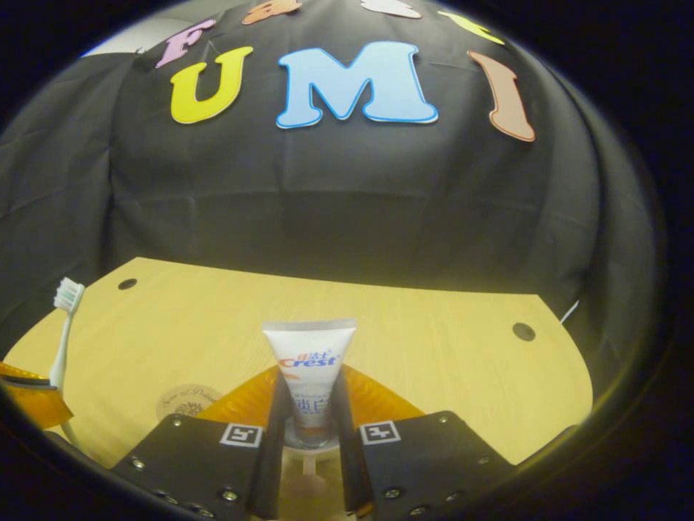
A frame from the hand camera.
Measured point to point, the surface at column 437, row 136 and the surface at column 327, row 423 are 54.6 cm apart.
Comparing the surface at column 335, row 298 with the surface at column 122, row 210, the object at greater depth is the surface at column 122, row 210.
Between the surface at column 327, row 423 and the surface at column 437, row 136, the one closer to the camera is the surface at column 327, row 423.
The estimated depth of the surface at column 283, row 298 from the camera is 40.0 cm.
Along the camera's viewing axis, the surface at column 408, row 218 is 47.8 cm out.
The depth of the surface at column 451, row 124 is 37.8 cm.
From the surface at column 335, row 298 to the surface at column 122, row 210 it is 92.0 cm.
